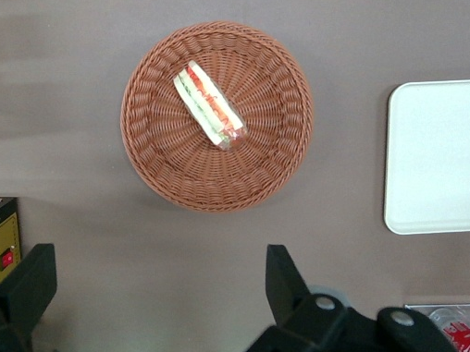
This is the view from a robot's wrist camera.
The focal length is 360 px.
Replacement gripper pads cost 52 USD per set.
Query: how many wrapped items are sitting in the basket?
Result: Just one
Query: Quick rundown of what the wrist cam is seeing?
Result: Top-down view of a plain grey surface with a round woven basket holding a clear-wrapped food item. A pale rectangular tray is cut off at the right edge. Black gripper parts show along the bottom, with a yellow and black item partly visible at left and a clear item with red print at bottom right.
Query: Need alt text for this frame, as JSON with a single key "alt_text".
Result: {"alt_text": "Overhead view of a wrapped food item in a round wicker basket on a grey surface, with a pale tray at right and black gripper parts at the bottom."}
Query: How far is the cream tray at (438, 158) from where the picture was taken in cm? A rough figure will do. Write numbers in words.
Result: Sixty-one centimetres.
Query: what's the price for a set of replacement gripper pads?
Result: A set of replacement gripper pads costs 52 USD.
